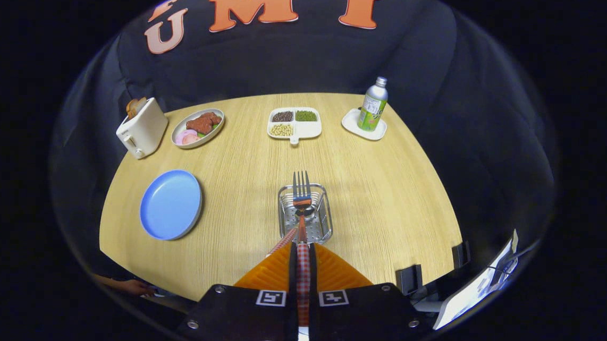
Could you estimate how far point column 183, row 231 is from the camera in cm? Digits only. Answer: 28.3
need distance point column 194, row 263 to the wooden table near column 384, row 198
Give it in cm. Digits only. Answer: 45.9
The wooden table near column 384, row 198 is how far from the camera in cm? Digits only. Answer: 36.7
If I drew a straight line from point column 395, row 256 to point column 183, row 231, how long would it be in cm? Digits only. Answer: 45.1
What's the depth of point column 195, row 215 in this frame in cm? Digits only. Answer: 30.7
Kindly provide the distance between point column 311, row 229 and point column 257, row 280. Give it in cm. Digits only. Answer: 25.5
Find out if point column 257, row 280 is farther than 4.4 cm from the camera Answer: yes
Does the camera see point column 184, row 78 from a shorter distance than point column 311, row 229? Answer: no
